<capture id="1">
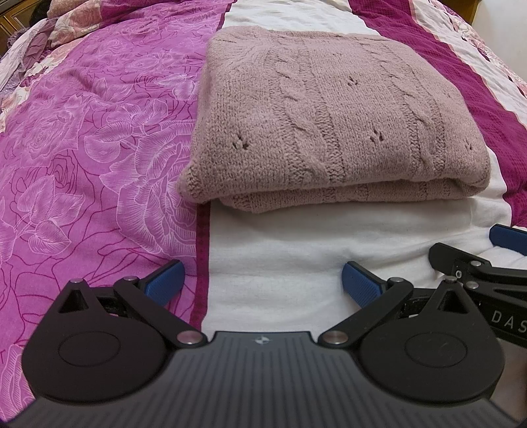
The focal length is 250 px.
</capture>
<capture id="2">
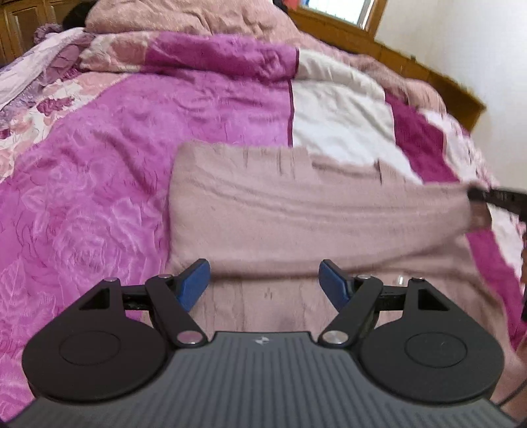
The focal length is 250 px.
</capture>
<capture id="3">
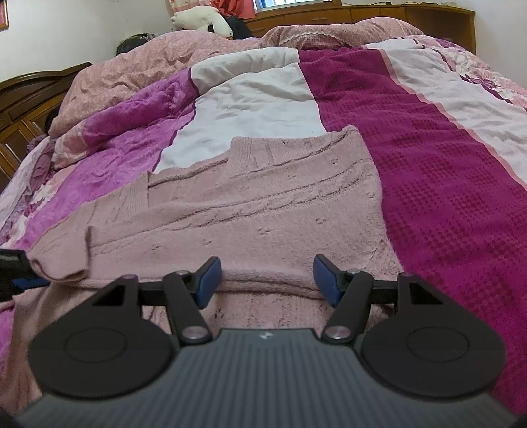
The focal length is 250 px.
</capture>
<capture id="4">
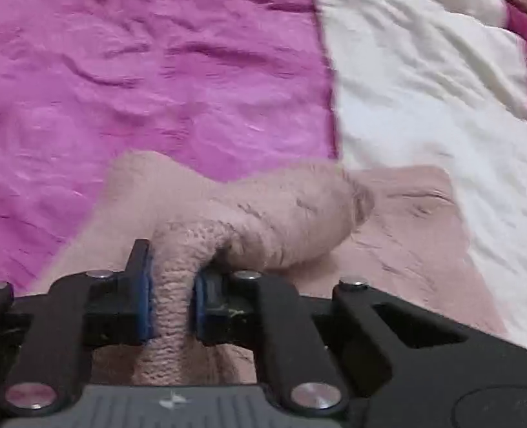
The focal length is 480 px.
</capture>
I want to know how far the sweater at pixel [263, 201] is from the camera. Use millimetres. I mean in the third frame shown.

232

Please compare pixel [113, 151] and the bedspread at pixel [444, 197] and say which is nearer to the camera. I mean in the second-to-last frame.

bedspread at pixel [444, 197]

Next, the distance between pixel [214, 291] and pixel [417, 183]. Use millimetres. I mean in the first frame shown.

138

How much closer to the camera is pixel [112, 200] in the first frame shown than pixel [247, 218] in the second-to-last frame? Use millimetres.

70

